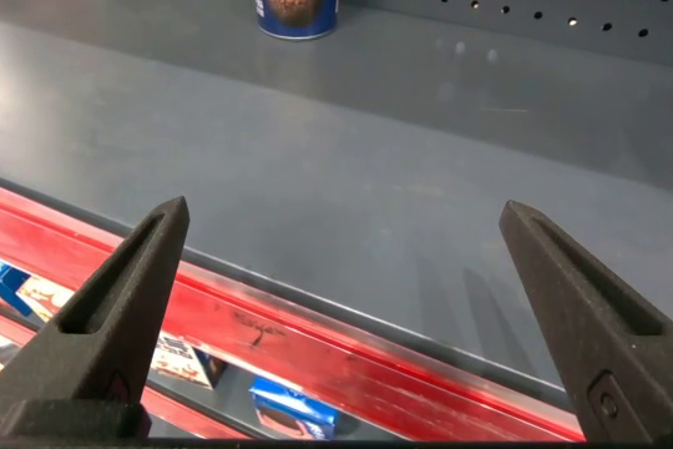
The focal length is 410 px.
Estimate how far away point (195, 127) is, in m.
0.223
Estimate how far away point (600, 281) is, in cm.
8.8
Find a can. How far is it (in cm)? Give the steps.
Pixel: (291, 24)
Opposite edges: (259, 19), (335, 19)
Size in the image = 335 - 259 = 76 px
True size ~ 5.5 cm
Distance from the camera = focal length * true size / size in the image = 410 * 5.5 / 76 = 29.7 cm
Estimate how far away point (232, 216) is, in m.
0.187
